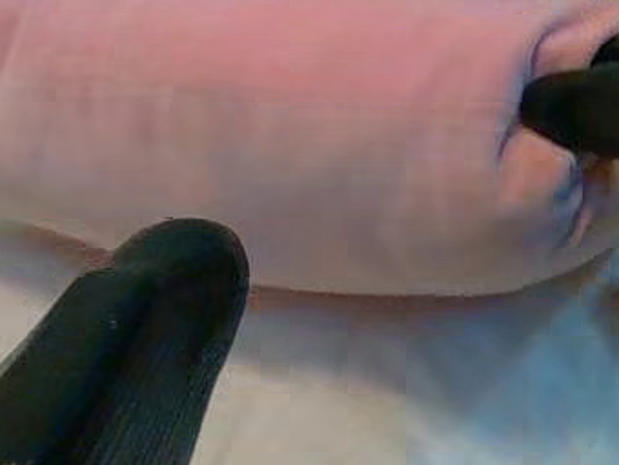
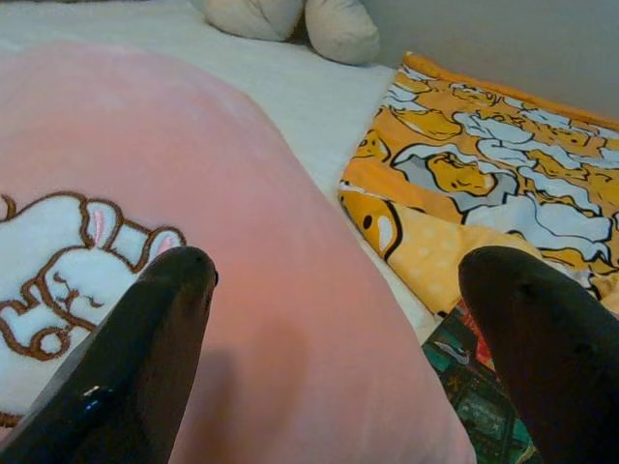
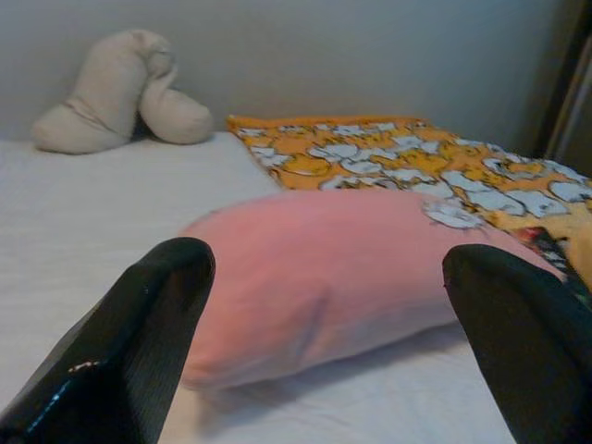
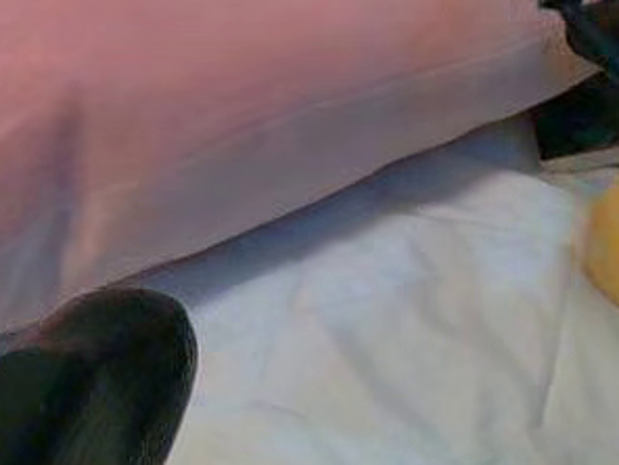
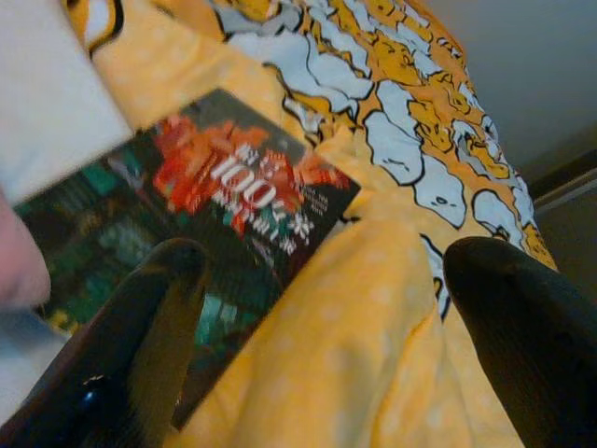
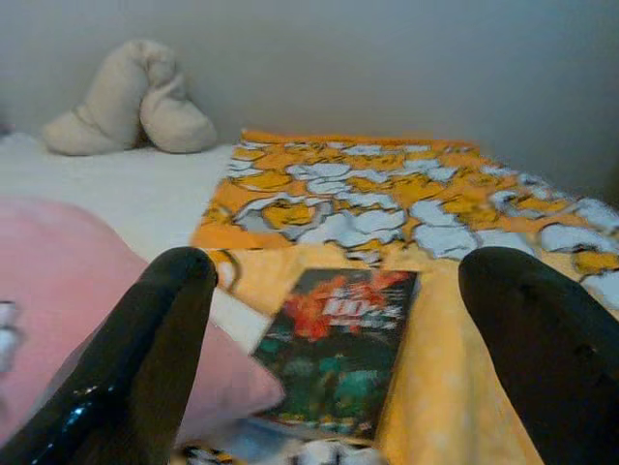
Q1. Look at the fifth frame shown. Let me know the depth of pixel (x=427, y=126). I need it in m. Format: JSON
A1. {"answer_m": 0.620}

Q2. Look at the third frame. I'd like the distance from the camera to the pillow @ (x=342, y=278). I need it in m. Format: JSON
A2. {"answer_m": 0.338}

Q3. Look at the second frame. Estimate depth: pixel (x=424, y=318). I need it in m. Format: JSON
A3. {"answer_m": 0.336}

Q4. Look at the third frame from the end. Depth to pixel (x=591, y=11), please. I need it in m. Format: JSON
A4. {"answer_m": 0.289}

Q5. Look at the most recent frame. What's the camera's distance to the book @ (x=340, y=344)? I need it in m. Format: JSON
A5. {"answer_m": 0.369}

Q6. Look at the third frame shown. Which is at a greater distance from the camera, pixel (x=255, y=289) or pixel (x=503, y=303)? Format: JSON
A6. {"answer": "pixel (x=255, y=289)"}

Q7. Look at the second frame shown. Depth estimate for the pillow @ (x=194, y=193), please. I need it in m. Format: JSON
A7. {"answer_m": 0.179}

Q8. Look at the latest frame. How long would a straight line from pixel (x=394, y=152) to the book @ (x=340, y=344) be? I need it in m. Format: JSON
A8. {"answer_m": 0.930}

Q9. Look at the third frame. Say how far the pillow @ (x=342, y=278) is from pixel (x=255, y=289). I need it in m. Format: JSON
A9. {"answer_m": 0.079}

